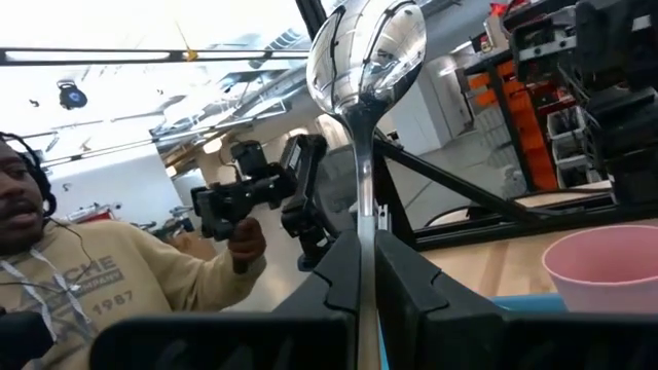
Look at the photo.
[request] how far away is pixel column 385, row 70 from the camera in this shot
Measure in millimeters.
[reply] 111 mm
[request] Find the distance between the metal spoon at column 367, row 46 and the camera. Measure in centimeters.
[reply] 11.2 cm
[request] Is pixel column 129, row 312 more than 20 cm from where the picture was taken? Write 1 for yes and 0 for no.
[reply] 1
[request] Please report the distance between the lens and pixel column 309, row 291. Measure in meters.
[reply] 0.066 m
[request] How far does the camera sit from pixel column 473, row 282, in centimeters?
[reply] 46.1 cm
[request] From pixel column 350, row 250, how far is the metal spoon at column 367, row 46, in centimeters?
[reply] 6.9 cm
